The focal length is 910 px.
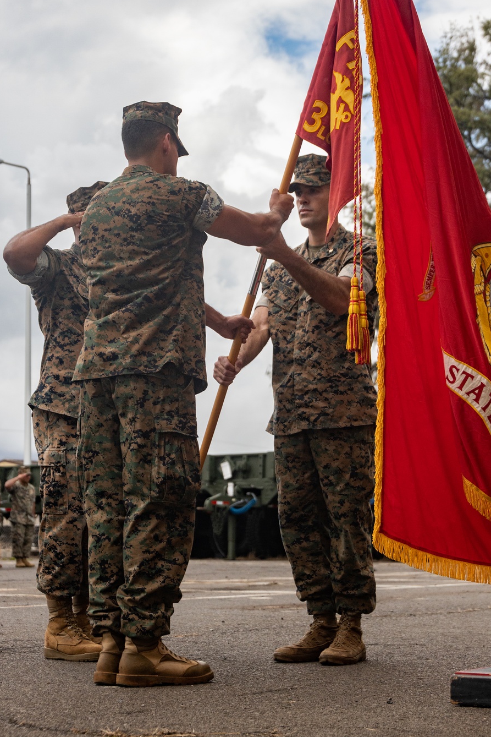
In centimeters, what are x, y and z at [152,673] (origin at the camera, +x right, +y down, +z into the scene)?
(-34, 111, 333)

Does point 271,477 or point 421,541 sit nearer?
point 421,541

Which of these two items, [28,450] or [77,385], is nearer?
[77,385]

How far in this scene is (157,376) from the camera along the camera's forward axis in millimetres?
3404

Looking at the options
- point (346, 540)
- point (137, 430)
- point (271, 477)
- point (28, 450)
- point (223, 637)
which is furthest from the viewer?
point (28, 450)

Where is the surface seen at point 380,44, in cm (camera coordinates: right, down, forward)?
(59, -141, 397)

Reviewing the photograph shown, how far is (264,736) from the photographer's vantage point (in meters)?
2.53

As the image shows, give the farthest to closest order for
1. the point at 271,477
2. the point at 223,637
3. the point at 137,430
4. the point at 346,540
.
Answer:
the point at 271,477, the point at 223,637, the point at 346,540, the point at 137,430

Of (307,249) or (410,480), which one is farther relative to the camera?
(307,249)

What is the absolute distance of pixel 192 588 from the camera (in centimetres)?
951

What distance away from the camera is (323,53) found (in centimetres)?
447

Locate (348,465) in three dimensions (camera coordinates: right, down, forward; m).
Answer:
(0.47, 0.44, 4.18)

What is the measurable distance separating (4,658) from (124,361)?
1610 mm

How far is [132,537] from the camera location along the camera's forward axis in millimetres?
3348

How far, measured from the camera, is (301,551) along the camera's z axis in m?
4.26

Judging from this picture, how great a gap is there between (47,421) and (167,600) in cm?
134

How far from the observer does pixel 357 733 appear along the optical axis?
2.56m

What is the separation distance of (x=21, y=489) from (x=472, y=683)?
13573mm

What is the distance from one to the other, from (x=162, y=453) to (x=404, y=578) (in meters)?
9.22

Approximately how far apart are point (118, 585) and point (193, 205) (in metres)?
1.48

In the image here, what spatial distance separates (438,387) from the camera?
3.60 metres

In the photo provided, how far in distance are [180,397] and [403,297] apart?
1012mm

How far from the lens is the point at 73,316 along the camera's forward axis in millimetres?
4511
